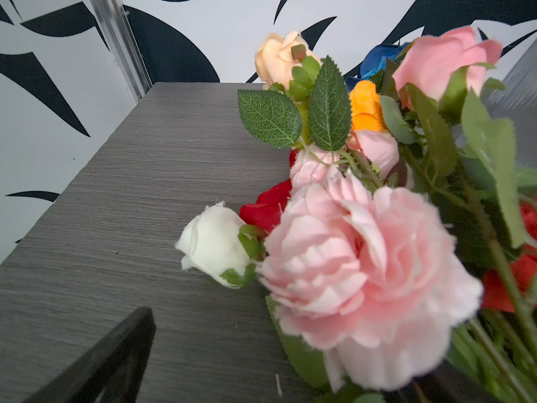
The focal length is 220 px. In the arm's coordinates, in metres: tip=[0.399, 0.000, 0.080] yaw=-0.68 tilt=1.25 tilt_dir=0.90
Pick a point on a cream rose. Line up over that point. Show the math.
Cream rose: pixel (210, 245)
Spot straight below the gripper: (261, 359)
Offset right in the image ≈ -0.030 m
Offset up in the image ≈ 0.049 m
Image right, in the arm's axes = (cos(yaw), sin(yaw)) = (cos(-0.68), sin(-0.68)) = (0.778, -0.629)
Image up, in the arm's axes = (-sin(yaw), cos(yaw)) = (0.629, 0.778)
Move = offset right · image right + offset up · image up = -0.030 · (0.778, -0.629) + 0.049 · (0.629, 0.778) = (0.007, 0.057) m
New position = tip + move = (0.399, 0.000) + (0.007, 0.057) = (0.406, 0.057) m
Distance to move = √(0.007² + 0.057²) = 0.057 m
Lined up before the move (within 0.02 m)? 0.057 ≥ 0.02, so no
